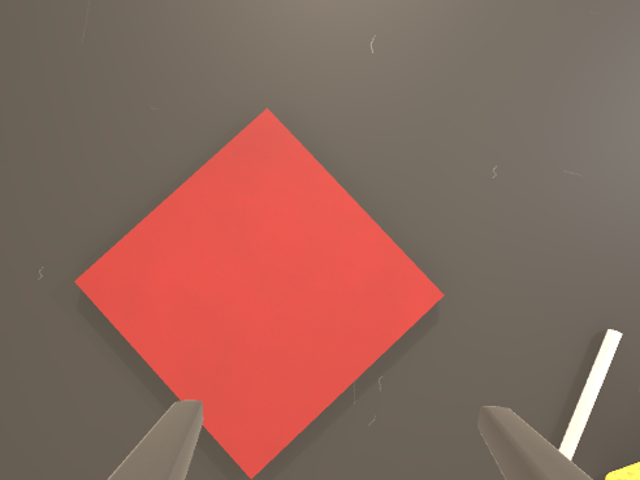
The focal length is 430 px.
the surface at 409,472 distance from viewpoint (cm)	16.4
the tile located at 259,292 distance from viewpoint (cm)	16.1
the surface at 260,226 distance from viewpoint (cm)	16.4
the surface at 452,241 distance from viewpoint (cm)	17.4
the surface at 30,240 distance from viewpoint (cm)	16.5
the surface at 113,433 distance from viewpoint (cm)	15.9
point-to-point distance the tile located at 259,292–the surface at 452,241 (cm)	7.9
